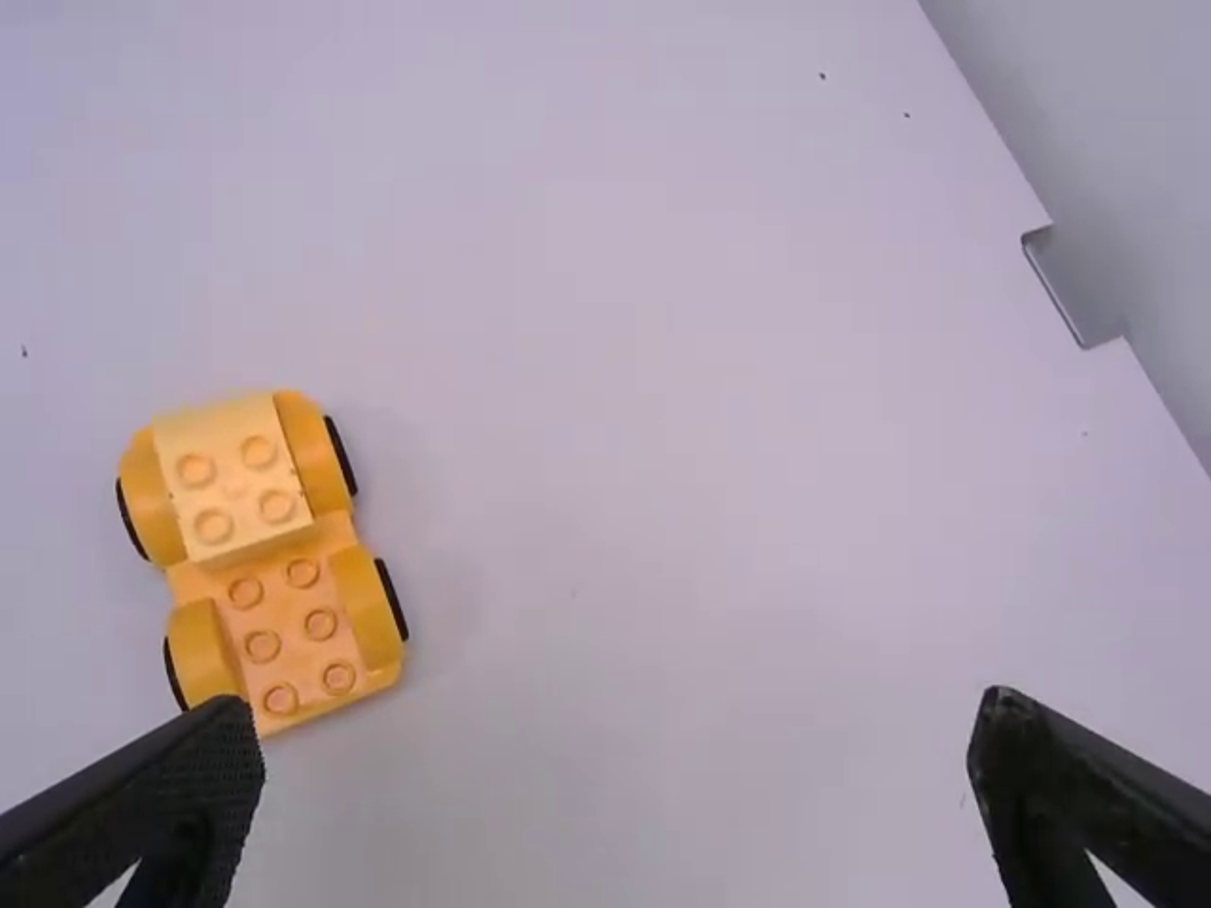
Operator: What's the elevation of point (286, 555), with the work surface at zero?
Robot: approx. 2.3 centimetres
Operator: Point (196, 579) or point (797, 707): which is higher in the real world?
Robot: point (196, 579)
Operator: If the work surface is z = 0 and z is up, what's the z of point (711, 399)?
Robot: approx. 0.0 centimetres
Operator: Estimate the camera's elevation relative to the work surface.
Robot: approx. 24.8 centimetres
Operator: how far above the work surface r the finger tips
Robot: approx. 15.1 centimetres
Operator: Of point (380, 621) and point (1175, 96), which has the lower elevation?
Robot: point (380, 621)
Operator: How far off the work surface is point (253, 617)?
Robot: approx. 2.1 centimetres
